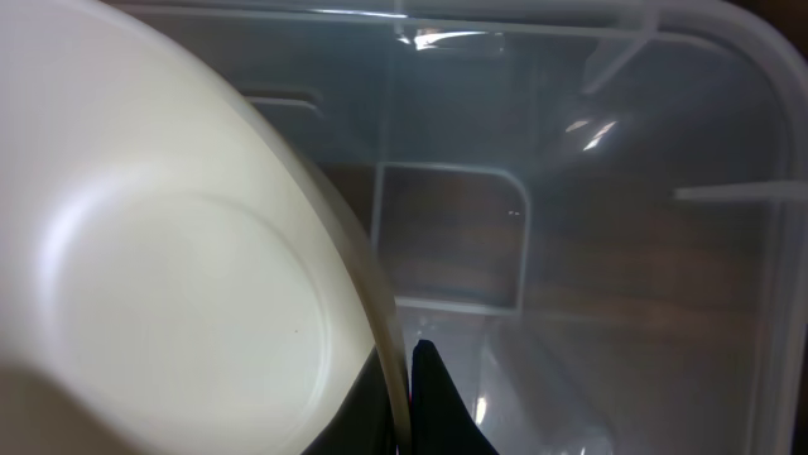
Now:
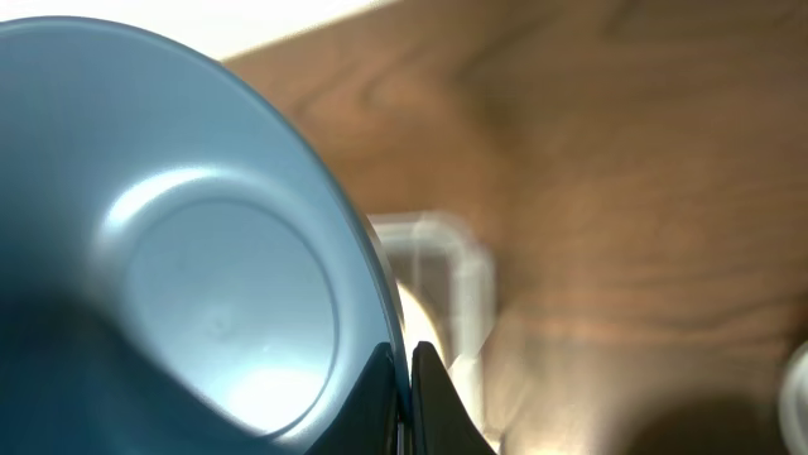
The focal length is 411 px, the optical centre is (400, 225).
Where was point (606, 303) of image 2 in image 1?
[696, 283]
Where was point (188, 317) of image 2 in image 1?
out of view
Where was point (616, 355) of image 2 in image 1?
[699, 366]
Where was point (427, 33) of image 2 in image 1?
out of view
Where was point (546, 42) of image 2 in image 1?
out of view
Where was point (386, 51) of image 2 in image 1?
out of view
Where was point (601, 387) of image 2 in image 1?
[669, 415]
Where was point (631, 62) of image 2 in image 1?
out of view
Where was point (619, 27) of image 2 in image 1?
out of view
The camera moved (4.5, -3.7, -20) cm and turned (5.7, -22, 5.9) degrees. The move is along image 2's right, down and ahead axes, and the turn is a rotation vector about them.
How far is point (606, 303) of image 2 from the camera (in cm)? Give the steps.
Match in image 1: (696, 283)
Lens distortion: small
Corrected for the turn = (696, 283) rotated by (-5.7, 22, -5.9) degrees = (1076, 309)
Disparity in x = 1076 − 606 = 470 px
Pixels from centre = 1076 − 400 = 676 px
Depth = (focal length × move right − pixels from centre × move ahead) / disparity = (411 × 4.5 − 676 × (-20)) / 470 = (1849.5 − (-13520)) / 470 = 15369.5 / 470 = 32.7 cm
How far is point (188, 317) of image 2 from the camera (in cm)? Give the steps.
Match in image 1: out of view, so can't triangulate
Depth by eye ≈ 14.4 cm
